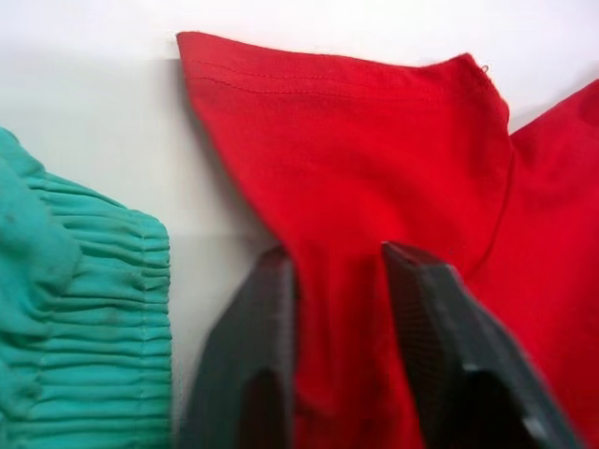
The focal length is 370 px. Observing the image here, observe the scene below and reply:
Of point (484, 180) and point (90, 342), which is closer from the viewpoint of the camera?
point (90, 342)

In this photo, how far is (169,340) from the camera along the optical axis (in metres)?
0.08

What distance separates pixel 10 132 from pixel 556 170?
17.4cm

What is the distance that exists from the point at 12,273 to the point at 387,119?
0.11 meters

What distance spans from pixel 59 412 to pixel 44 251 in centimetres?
3.0

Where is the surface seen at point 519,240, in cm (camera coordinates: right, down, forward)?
(7.5, 0.6, 12.4)

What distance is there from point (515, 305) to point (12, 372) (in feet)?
0.43

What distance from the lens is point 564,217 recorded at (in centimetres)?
13.2

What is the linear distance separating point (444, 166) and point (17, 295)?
12.2 centimetres

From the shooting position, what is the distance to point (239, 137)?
0.340ft

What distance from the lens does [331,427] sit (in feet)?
0.26

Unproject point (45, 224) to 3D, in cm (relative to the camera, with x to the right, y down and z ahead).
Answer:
(-5.2, 0.0, 7.4)

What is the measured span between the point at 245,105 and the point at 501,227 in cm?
9.2

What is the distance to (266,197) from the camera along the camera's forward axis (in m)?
0.10

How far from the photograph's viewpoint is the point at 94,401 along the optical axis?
0.07 metres

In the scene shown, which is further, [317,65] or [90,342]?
[317,65]

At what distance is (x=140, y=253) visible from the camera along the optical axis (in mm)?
82

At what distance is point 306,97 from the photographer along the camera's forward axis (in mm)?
116

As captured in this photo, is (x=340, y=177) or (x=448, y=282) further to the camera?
(x=340, y=177)

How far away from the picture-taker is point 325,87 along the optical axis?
120mm

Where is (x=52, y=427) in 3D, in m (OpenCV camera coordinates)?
(-0.045, 0.037, 0.067)
